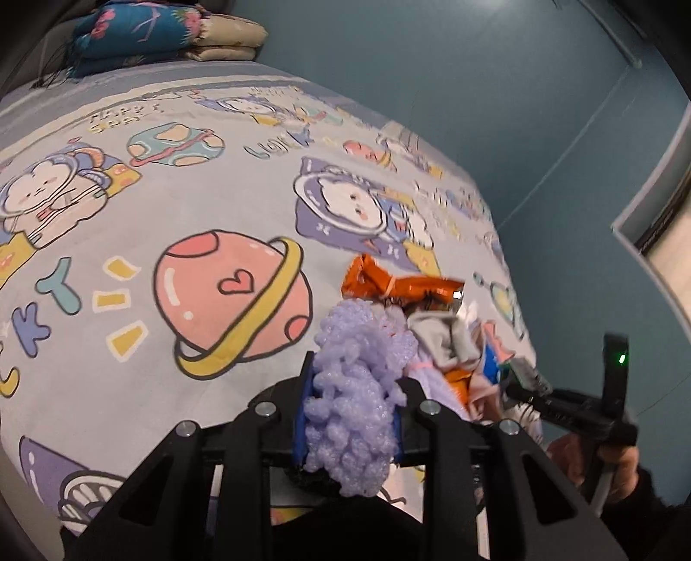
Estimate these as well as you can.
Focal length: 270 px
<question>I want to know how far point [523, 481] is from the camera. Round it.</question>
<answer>0.04m.</answer>
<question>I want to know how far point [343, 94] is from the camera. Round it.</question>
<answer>1.33m.</answer>
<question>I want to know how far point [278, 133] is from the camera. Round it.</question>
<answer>0.48m.</answer>
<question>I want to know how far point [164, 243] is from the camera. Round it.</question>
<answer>0.21m.</answer>
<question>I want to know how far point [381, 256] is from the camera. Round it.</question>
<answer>0.37m.</answer>
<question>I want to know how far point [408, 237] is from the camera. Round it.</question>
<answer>0.44m.</answer>
